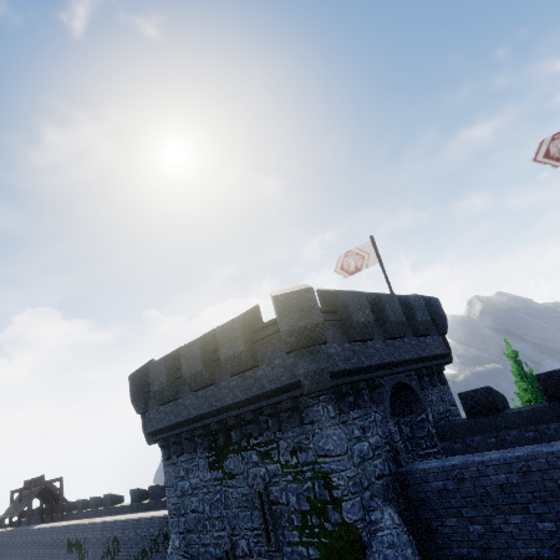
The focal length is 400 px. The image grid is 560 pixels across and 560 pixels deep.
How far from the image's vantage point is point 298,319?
12.8 m

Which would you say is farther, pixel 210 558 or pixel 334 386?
pixel 210 558

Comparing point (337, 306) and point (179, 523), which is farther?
point (179, 523)

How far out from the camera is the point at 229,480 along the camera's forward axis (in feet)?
50.8

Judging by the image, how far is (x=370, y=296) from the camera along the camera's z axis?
16720mm

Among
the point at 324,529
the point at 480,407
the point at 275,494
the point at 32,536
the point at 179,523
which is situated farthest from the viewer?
the point at 32,536

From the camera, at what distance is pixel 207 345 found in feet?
52.6

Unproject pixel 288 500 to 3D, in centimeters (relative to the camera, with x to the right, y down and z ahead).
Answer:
(25, 700, 1352)

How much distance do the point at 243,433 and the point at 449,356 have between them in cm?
1082

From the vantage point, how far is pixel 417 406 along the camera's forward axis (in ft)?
56.7

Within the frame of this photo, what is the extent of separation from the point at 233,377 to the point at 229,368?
0.55 m

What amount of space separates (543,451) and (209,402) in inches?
424

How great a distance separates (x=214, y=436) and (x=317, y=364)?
621 cm

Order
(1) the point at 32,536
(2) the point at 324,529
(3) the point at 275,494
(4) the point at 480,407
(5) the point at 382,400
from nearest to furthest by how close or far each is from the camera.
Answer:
(2) the point at 324,529 < (3) the point at 275,494 < (5) the point at 382,400 < (4) the point at 480,407 < (1) the point at 32,536

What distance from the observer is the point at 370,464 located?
13.3m

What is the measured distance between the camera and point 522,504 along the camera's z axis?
11.5 m

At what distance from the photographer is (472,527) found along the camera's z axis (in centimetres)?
1236

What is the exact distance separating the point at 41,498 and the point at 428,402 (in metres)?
45.5

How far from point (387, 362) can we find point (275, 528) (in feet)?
21.9

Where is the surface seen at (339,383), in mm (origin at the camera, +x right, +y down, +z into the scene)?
(1882, 3298, 13178)

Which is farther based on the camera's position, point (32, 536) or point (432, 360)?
point (32, 536)

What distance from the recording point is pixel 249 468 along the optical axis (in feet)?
48.6

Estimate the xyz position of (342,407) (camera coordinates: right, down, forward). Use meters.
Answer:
(2.00, 4.05, 13.25)
